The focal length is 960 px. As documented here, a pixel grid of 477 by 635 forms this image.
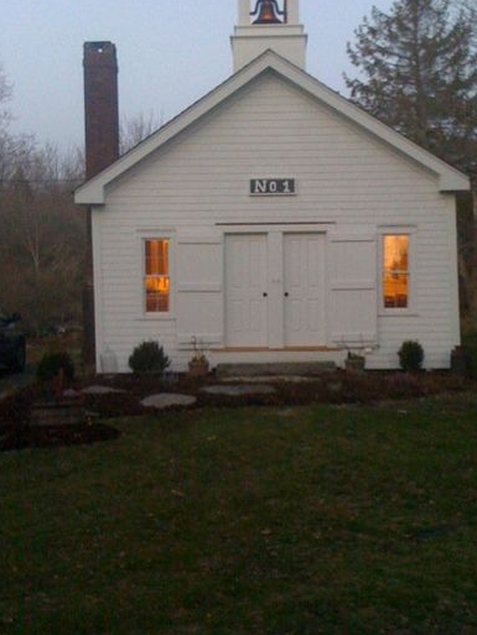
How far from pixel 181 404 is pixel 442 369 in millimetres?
5632

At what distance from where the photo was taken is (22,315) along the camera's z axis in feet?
95.9

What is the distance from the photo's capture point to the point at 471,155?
110 feet

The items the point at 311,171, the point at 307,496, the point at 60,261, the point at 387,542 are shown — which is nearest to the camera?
the point at 387,542

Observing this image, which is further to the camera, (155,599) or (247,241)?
(247,241)

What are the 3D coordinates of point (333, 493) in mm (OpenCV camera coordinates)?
(812, 1497, 8193)

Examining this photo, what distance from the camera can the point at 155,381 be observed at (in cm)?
1503

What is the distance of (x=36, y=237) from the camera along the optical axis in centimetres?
3665

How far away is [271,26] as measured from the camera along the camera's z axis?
58.6 feet

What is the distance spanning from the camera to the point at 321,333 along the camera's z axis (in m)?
16.4

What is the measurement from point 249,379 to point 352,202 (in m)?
3.63

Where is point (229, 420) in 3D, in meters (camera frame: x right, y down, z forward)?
(-0.10, 1.24, 11.58)

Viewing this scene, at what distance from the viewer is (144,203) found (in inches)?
645

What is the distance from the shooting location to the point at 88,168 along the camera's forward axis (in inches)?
731

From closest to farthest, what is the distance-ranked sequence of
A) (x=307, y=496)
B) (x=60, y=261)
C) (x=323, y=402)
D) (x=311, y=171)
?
(x=307, y=496) → (x=323, y=402) → (x=311, y=171) → (x=60, y=261)

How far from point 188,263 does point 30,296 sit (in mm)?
13975

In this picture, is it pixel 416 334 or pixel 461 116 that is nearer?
pixel 416 334

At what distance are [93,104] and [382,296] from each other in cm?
694

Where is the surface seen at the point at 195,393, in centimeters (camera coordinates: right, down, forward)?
(-62, 107, 1370)

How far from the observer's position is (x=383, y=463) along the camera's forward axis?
916 centimetres

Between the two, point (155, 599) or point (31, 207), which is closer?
point (155, 599)

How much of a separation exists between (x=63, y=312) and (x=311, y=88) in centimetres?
1605

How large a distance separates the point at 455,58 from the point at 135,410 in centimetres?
2835
